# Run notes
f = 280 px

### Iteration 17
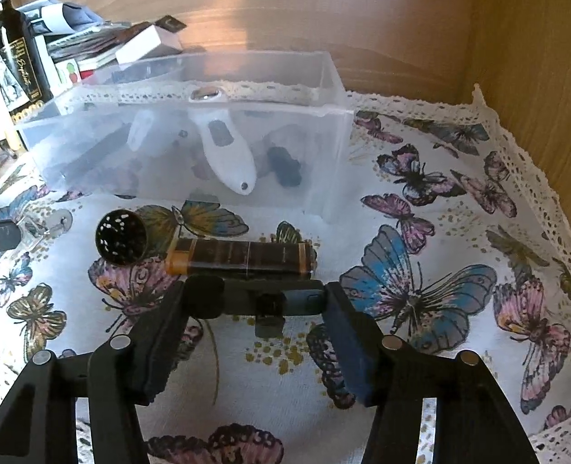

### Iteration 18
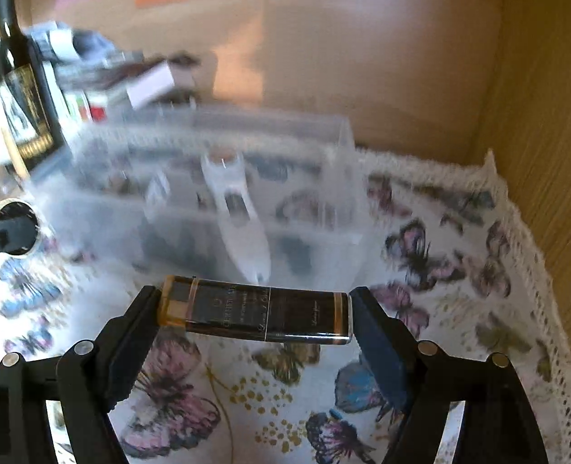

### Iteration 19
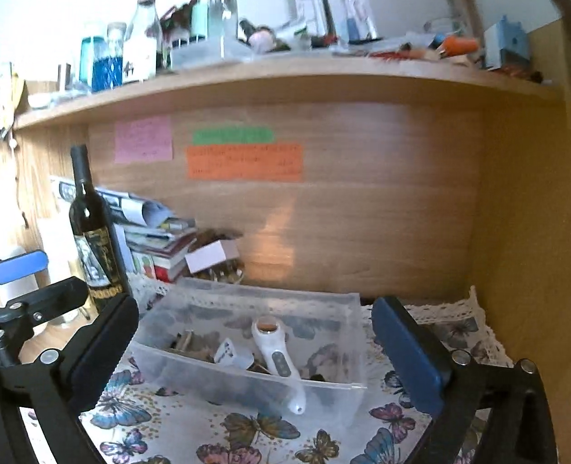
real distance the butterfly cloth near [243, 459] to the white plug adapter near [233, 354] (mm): 123
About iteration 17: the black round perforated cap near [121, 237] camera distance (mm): 138
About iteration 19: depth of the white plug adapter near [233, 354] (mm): 290
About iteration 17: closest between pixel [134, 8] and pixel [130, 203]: pixel [130, 203]
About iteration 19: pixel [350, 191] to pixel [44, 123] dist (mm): 517
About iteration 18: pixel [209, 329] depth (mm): 100
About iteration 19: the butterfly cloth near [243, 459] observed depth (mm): 199
